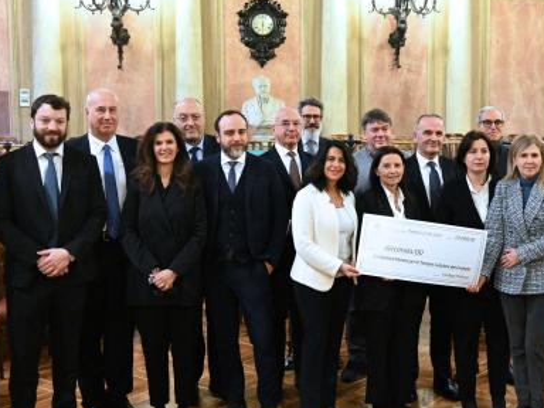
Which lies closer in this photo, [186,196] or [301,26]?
[186,196]

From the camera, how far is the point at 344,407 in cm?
440

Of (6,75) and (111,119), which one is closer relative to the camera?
(111,119)

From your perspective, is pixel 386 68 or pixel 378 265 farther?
pixel 386 68

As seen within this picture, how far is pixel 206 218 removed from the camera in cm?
393

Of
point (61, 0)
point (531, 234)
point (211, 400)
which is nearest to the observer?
point (531, 234)

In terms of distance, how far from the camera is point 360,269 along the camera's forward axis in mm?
3750

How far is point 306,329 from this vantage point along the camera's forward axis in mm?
3908

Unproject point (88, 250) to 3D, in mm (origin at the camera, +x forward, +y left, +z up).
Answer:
(3798, 847, -212)

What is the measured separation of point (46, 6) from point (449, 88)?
5185mm

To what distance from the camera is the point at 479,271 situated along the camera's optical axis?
3813 millimetres

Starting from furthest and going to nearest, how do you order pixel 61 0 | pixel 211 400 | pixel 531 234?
pixel 61 0, pixel 211 400, pixel 531 234

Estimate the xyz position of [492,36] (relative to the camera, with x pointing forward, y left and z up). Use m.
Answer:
(10.29, -2.98, 2.27)

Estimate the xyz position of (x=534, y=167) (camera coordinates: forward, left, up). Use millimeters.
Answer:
(3662, -1265, 173)

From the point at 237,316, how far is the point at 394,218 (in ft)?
3.43

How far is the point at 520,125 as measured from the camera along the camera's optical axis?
1037 cm

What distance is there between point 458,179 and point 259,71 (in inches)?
258

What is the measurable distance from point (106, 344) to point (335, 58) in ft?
21.8

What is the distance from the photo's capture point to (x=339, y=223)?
3787 millimetres

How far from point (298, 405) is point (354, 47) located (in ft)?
21.8

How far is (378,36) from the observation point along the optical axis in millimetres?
10229

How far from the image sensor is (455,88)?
10196 mm

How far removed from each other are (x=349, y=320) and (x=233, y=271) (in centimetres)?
143
